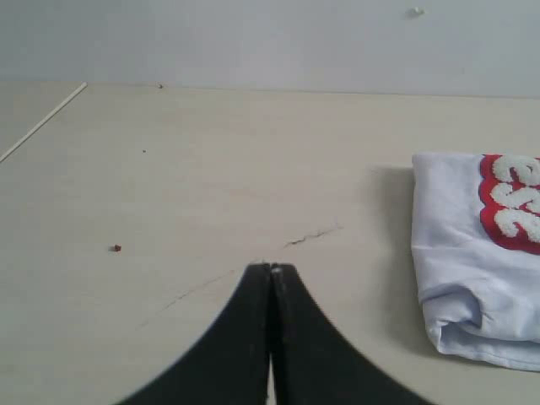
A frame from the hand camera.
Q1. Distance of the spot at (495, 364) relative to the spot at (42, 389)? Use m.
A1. ~0.301 m

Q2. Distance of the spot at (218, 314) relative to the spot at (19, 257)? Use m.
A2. ~0.190 m

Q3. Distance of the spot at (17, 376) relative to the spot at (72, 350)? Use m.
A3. ~0.036 m

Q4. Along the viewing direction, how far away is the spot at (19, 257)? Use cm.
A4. 36.9 cm or so.

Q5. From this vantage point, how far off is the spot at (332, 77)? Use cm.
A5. Estimated at 65.6 cm.

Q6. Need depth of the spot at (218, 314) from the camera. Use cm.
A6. Depth: 31.9 cm.

